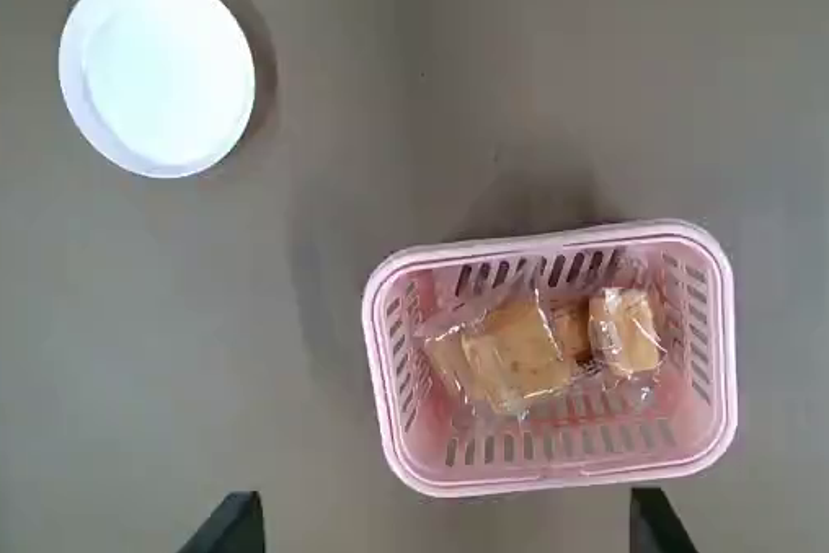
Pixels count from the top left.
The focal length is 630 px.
Please estimate how far the pink basket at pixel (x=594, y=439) lies ahead of the gripper tips along its pointing axis. Measure in cm. No need to be exact. Format: JSON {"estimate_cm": 33}
left or right of the gripper, the pink basket? Format: JSON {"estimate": "right"}
